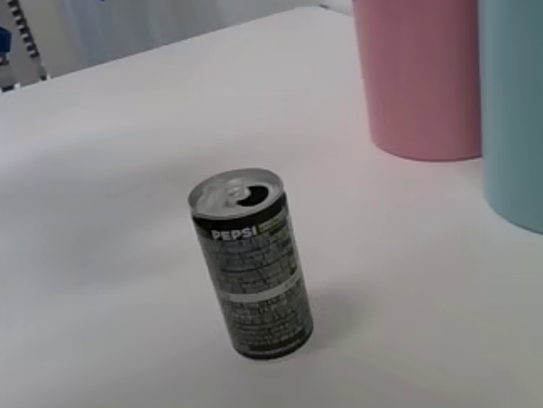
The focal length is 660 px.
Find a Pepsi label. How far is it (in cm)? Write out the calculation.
Pixel: (252, 264)
Opposite edges: (230, 172), (276, 358)
Size in the image = sqrt((276 - 230)**2 + (358 - 172)**2) = 192 px
True size ~ 11.1 cm
Depth = focal length * true size / size in the image = 660 * 11.1 / 192 = 38.2 cm
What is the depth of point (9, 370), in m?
0.417
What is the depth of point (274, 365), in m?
0.395
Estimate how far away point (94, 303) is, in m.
0.464
